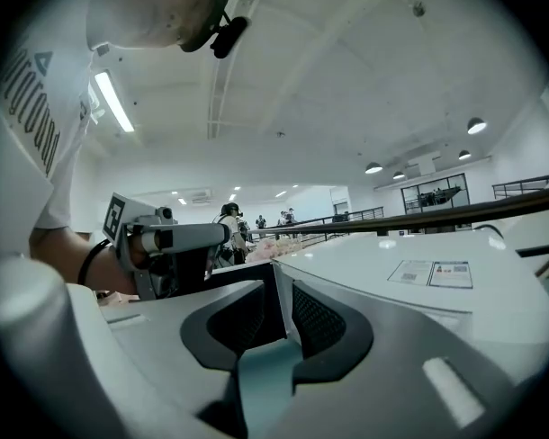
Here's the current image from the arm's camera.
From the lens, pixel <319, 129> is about 126.0 inches away.
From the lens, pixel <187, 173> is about 110.1 inches away.
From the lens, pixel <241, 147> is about 125.5 inches away.
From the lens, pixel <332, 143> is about 148.6 inches away.
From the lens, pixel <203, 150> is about 112.9 inches away.
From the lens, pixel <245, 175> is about 132.3 inches away.
